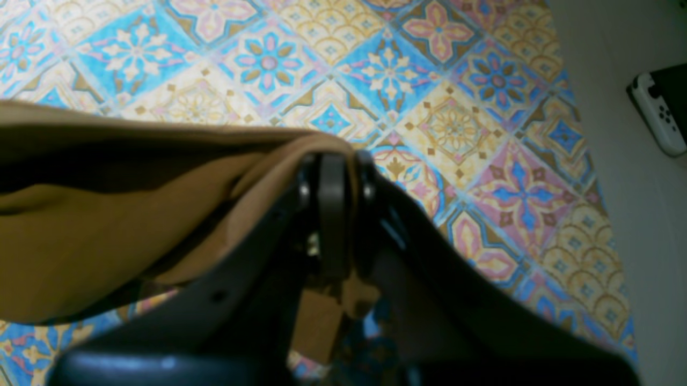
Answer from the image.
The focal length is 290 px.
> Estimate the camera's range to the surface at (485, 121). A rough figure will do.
29 centimetres
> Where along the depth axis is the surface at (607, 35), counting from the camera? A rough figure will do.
37 centimetres
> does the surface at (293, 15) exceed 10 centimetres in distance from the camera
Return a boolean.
true
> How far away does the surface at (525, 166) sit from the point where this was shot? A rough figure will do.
28 centimetres
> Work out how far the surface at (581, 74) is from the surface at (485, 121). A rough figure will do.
15 centimetres
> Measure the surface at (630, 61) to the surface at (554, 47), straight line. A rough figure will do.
11 centimetres
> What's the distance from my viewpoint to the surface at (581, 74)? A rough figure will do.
34 centimetres
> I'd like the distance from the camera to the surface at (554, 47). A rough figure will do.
34 centimetres
